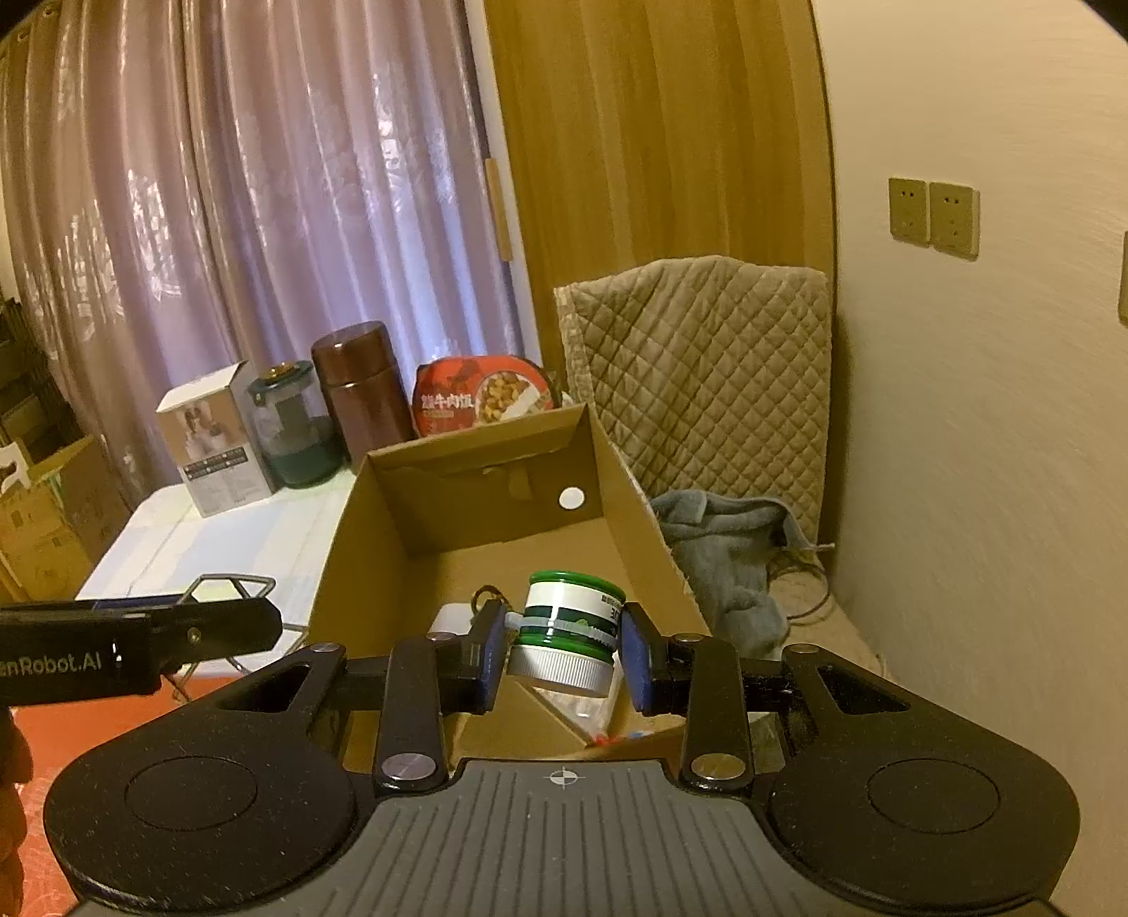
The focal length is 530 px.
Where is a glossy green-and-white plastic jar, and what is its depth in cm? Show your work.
Position in the image: (571, 621)
Opposite edges: (556, 692), (580, 573)
Apparent size = sqrt((580 - 556)**2 + (692 - 573)**2) = 121 px
Actual size ~ 3.1 cm
Depth = focal length * actual size / apparent size = 530 * 3.1 / 121 = 13.6 cm
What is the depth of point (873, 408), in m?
0.74
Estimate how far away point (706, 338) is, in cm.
70.6
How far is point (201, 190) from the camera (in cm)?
112.4
